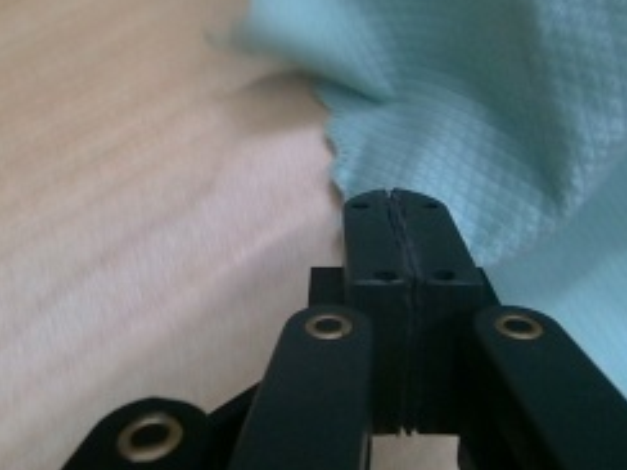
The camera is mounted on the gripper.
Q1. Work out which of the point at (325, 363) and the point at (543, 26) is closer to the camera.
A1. The point at (325, 363).

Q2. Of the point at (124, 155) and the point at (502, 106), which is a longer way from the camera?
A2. The point at (124, 155).

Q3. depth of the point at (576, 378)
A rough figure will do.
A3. 6 cm.

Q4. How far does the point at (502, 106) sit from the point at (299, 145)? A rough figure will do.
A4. 5 cm.

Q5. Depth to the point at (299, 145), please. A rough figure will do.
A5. 14 cm.

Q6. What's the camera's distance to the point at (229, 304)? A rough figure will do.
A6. 12 cm.

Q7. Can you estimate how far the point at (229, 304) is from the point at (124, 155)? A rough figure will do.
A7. 4 cm.

